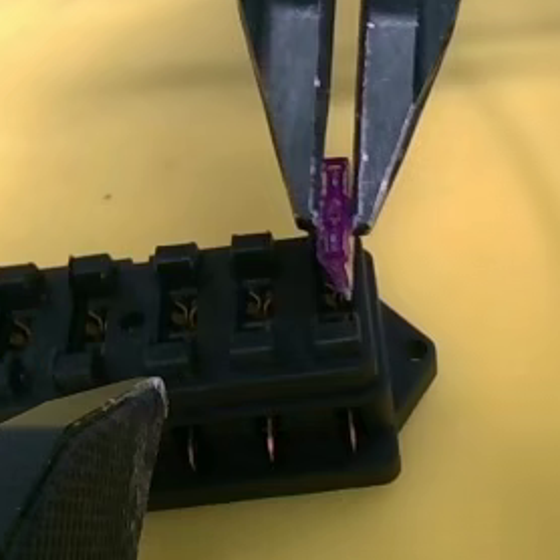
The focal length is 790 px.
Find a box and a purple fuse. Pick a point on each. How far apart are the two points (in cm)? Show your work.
Box: at (158, 363), depth ≈ 13.6 cm
Purple fuse: at (339, 230), depth ≈ 12.7 cm
Difference across the image ≈ 3.8 cm
Depth difference = 13.6 - 12.7 = 0.9 cm
Total distance = √(difference across the image² + depth difference²) = √(3.8² + 0.9²) = 3.9 cm
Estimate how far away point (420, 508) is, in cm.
14.4
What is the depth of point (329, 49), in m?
0.124
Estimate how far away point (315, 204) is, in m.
0.126
